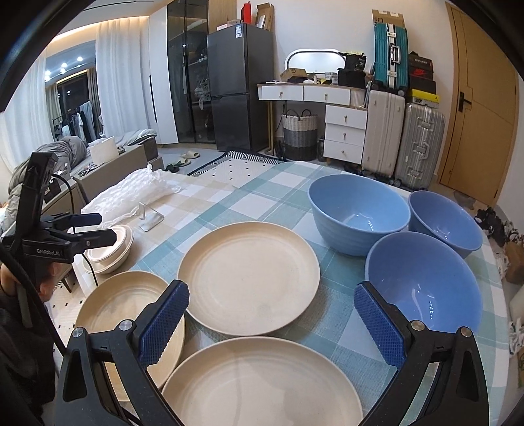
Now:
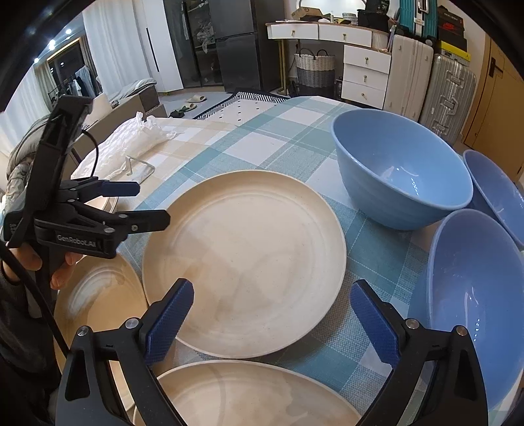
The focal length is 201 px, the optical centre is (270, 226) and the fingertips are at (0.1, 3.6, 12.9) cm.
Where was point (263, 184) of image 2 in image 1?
[261, 232]
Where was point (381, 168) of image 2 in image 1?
[345, 216]
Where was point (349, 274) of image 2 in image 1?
[323, 286]
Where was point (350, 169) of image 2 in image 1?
[322, 220]
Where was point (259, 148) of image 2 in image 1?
[256, 206]
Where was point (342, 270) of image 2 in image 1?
[317, 281]
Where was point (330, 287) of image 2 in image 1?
[308, 294]
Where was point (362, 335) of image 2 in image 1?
[337, 325]
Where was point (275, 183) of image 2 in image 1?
[269, 231]
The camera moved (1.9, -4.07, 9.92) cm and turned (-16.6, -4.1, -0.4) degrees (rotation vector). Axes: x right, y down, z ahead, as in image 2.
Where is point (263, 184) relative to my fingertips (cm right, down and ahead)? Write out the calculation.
Same point in image 1: (261, 232)
Lens distortion: too large to triangulate
Depth by eye ~ 24.7 cm
Right of the camera = (x - centre x) * depth / focal length = (263 - 270) * 24.7 / 201 = -0.9 cm
Down from the camera = (y - centre y) * depth / focal length = (184 - 226) * 24.7 / 201 = -5.2 cm
From the fingertips = (right, down, depth) - fingertips = (-0.9, -5.2, 24.7) - (0.1, 3.6, 12.9) = (-1.0, -8.8, 11.8) cm
Between the fingers? no
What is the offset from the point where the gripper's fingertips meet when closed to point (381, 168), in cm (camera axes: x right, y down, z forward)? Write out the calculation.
Same point in image 1: (345, 216)
Lens distortion: too large to triangulate
Depth by eye ~ 25.5 cm
Right of the camera ~ 16.3 cm
Down from the camera ~ -8.5 cm
From the fingertips = (right, down, depth) - fingertips = (16.3, -8.5, 25.5) - (0.1, 3.6, 12.9) = (16.2, -12.1, 12.6) cm
Between the fingers? no
